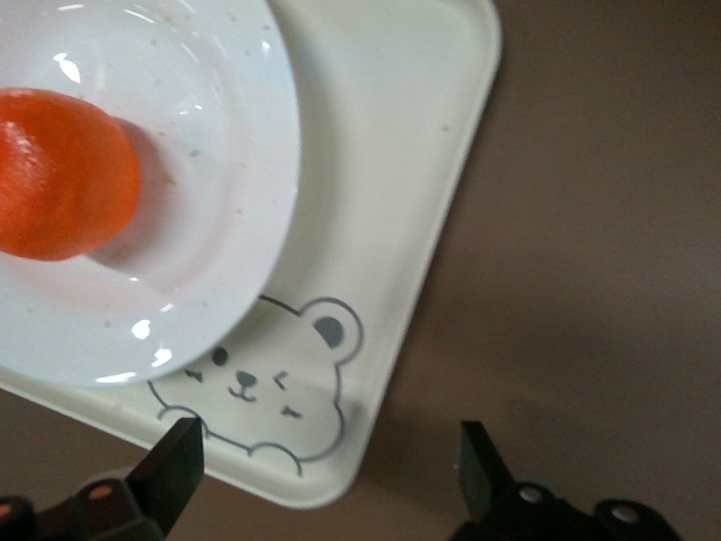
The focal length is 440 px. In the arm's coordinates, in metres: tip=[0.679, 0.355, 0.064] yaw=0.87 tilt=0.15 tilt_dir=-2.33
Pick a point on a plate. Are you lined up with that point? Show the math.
Plate: pixel (214, 225)
Spot straight below the gripper: (357, 379)
Gap right in the picture ≈ -0.069 m
Gap up in the picture ≈ 0.078 m
Picture right, in the arm's axes = (cos(yaw), sin(yaw)) = (cos(0.87), sin(0.87)) = (0.645, 0.764)
Picture up, in the arm's axes = (-sin(yaw), cos(yaw)) = (-0.764, 0.645)
Move = gap right × picture right + gap up × picture up = -0.069 × (0.645, 0.764) + 0.078 × (-0.764, 0.645) = (-0.104, -0.002) m
Goal = tip + move = (0.679, 0.355) + (-0.104, -0.002) = (0.575, 0.353) m
Length of the move = √((-0.104)² + (-0.002)²) = 0.104 m
Lined up (within 0.02 m)? 0.104 ≥ 0.02, so no
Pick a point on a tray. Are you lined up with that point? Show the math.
Tray: pixel (383, 282)
Spot straight below the gripper: (357, 379)
Gap right in the picture ≈ 0.014 m
Gap up in the picture ≈ 0.048 m
Picture right, in the arm's axes = (cos(yaw), sin(yaw)) = (cos(0.87), sin(0.87)) = (0.645, 0.764)
Picture up, in the arm's axes = (-sin(yaw), cos(yaw)) = (-0.764, 0.645)
Move = gap right × picture right + gap up × picture up = 0.014 × (0.645, 0.764) + 0.048 × (-0.764, 0.645) = (-0.028, 0.042) m
Goal = tip + move = (0.679, 0.355) + (-0.028, 0.042) = (0.651, 0.397) m
Length of the move = √((-0.028)² + 0.042²) = 0.050 m
Lined up (within 0.02 m)? 0.050 ≥ 0.02, so no
